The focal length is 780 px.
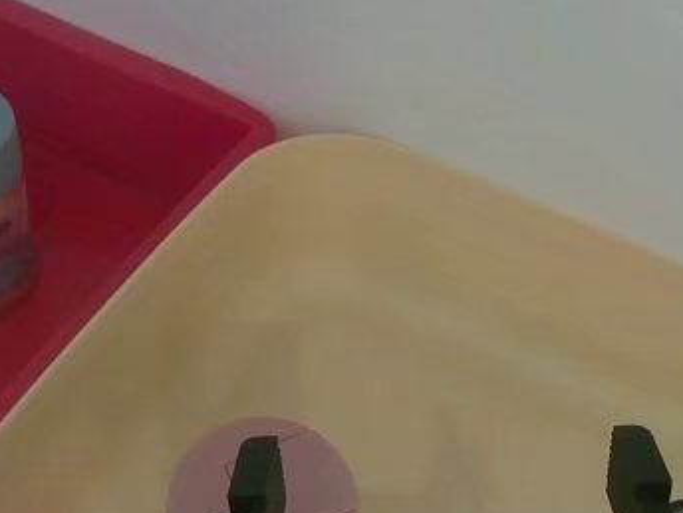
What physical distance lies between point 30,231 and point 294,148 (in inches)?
4.17

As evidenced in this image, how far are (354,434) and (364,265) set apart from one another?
0.250 feet

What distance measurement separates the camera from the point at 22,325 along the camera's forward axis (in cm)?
31.3

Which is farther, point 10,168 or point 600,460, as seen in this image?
point 600,460

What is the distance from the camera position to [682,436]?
1.060 ft

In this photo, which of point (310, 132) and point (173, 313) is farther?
point (310, 132)

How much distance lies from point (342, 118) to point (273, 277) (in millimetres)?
73

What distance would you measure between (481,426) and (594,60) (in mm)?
150

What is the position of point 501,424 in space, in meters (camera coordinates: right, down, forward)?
(0.067, 0.070, 0.318)

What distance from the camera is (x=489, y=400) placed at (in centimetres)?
32.4

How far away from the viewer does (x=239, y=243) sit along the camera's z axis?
30.2cm

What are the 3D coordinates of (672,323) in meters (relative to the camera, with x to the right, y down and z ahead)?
(0.134, 0.027, 0.305)

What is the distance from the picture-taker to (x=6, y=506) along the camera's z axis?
8.44 inches

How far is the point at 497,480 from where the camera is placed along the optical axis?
0.302m

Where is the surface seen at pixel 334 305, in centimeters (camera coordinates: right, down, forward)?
(-0.3, 2.1, 34.3)

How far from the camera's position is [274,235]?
0.322 metres

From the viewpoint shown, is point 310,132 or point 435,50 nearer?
point 435,50

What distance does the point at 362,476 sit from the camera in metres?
0.295

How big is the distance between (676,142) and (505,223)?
71 millimetres

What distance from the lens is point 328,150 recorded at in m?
0.307

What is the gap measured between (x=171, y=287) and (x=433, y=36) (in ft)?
0.420
